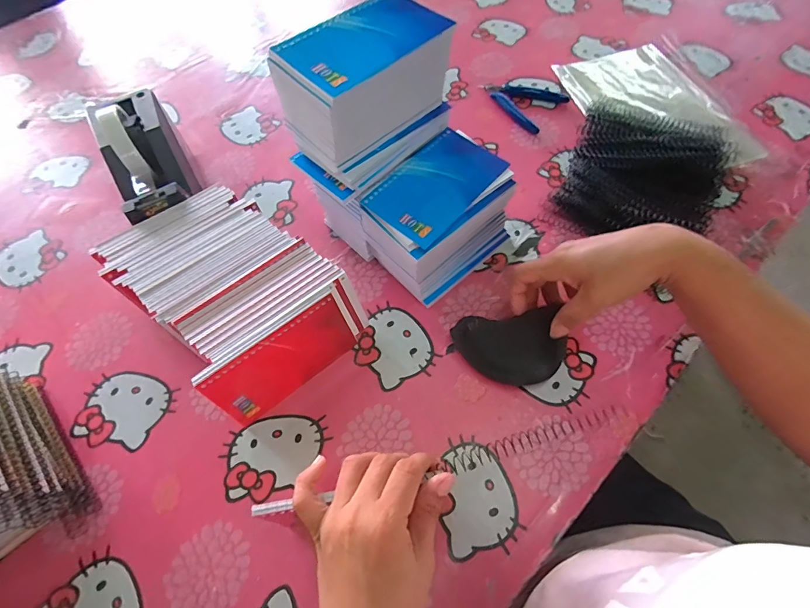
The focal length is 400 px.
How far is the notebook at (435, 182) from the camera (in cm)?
38.6
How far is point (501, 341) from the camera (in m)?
0.36
